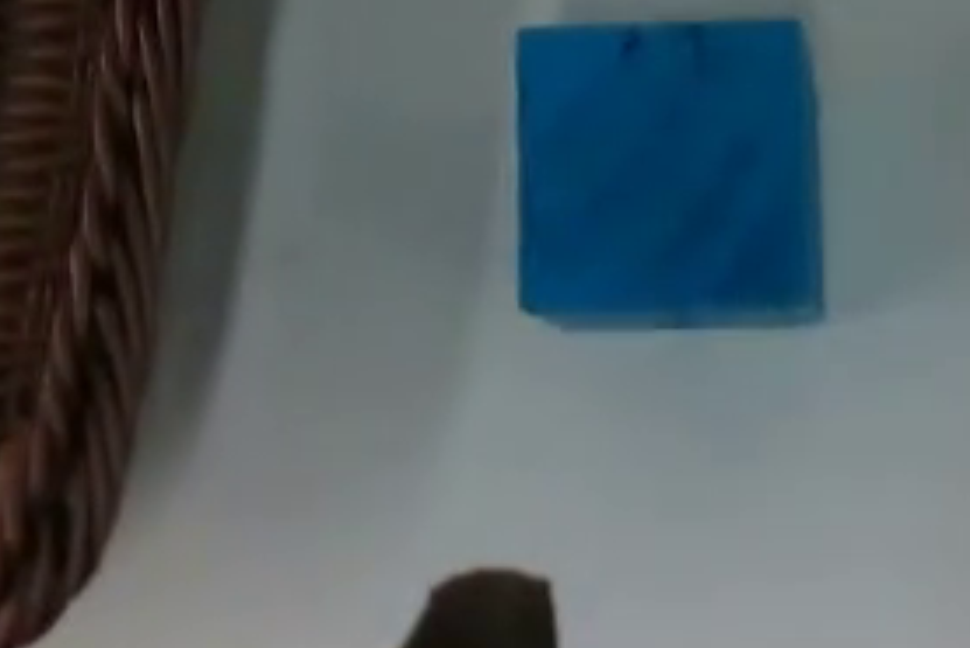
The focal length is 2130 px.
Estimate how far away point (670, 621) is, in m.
0.39
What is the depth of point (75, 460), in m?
0.35
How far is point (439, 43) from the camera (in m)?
0.42
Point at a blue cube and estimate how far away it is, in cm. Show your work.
Location: (667, 138)
Edges: (670, 26), (670, 324)
Span in pixels = 324 - 26 = 298 px
True span ≈ 5.1 cm
Distance from the camera = focal length × true span / span in pixels = 2130 × 5.1 / 298 = 36.5 cm
